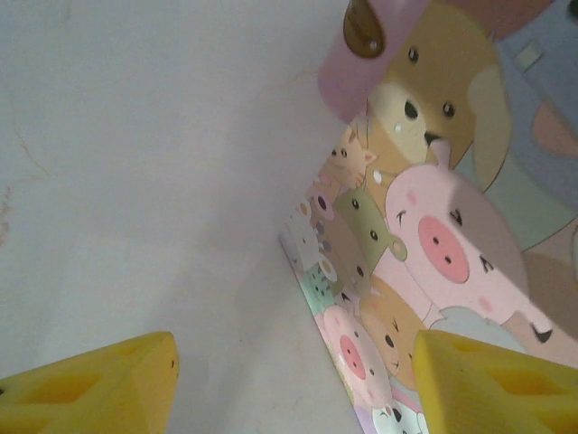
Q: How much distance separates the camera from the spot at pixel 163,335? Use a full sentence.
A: From the look of it, the spot at pixel 163,335 is 87 millimeters from the camera.
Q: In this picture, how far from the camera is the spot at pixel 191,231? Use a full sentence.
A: The distance from the camera to the spot at pixel 191,231 comes out to 267 millimeters.
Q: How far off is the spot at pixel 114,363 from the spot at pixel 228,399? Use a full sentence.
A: A straight line from the spot at pixel 228,399 to the spot at pixel 114,363 would be 181 millimeters long.
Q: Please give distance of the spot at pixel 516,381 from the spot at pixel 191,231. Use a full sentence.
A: Measured point to point, the spot at pixel 516,381 and the spot at pixel 191,231 are 231 millimeters apart.
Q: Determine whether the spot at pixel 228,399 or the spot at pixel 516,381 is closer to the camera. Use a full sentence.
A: Comparing the spot at pixel 228,399 and the spot at pixel 516,381, the smaller distance from the camera belongs to the spot at pixel 516,381.
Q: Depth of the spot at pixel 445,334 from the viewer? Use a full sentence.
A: In camera coordinates, the spot at pixel 445,334 has a depth of 87 millimeters.
